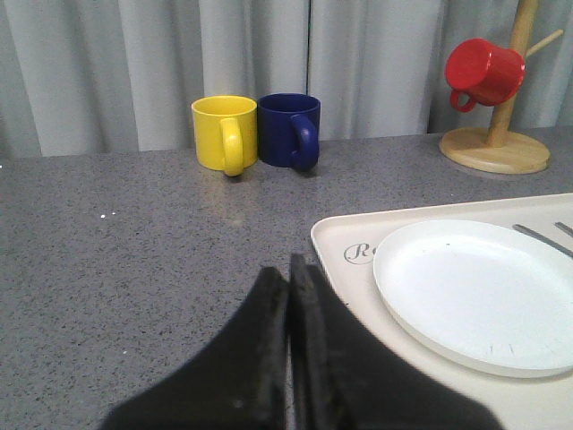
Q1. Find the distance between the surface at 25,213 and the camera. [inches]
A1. 19.8

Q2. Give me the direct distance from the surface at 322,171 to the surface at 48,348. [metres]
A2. 0.383

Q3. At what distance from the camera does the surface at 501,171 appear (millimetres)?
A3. 593

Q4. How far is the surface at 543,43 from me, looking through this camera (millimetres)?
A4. 604

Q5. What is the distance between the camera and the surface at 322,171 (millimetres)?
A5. 603

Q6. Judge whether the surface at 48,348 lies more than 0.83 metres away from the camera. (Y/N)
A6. N

